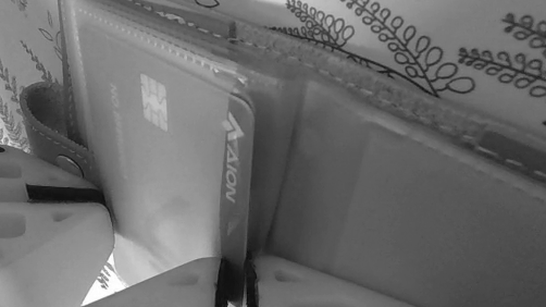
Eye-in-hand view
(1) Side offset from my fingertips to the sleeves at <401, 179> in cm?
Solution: right: 2.4 centimetres
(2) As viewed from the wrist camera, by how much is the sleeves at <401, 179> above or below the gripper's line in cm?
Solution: up: 3.6 centimetres
